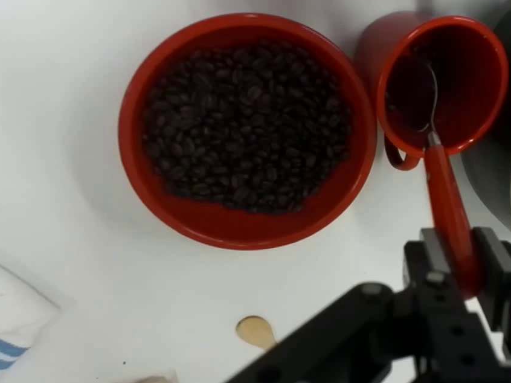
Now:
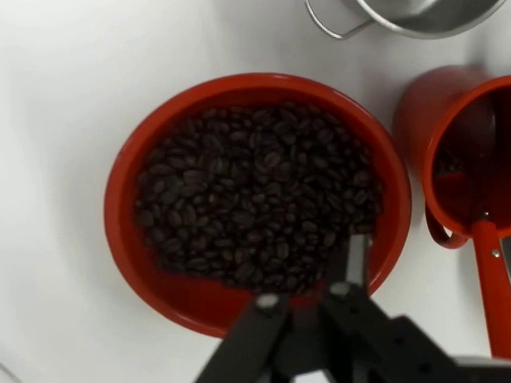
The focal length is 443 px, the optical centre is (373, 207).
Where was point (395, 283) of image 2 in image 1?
[367, 197]
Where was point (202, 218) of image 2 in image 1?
[199, 149]
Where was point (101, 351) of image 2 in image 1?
[123, 275]
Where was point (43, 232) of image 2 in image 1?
[61, 173]
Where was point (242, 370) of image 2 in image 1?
on the gripper
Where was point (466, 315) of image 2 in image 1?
hidden
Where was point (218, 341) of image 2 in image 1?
[223, 260]
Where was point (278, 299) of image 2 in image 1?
on the gripper
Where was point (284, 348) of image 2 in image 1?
on the gripper
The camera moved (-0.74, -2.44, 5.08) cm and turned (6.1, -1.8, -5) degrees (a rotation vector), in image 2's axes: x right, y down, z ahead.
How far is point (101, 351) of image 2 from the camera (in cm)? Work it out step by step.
Same point in image 1: (123, 275)
Lens distortion: small
With the camera's turn undone = (123, 275) rotated by (-6.1, 1.8, 5) degrees = (129, 301)
Parallax in y = 301 - 351 = -50 px
Pixels from centre = 301 - 207 = 94 px
Depth = (focal length * move down - pixels from centre * move ahead) / parallax = (443 * (-2.44) - 94 * 5.08) / (-50) = (-1080.92 - 477.52) / (-50) = -1558.44 / (-50) = 31.2 cm
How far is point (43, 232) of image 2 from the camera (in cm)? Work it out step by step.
Same point in image 1: (61, 173)
Lens distortion: small
With the camera's turn undone = (61, 173) rotated by (-6.1, 1.8, 5) degrees = (85, 195)
Parallax in x = 85 - 43 = 42 px
Pixels from centre = 85 - 373 = -288 px
Depth = (focal length * move right - pixels from centre * move ahead) / parallax = (443 * (-0.74) - (-288) * 5.08) / 42 = (-327.82 - (-1463.04)) / 42 = 1135.22 / 42 = 27.0 cm
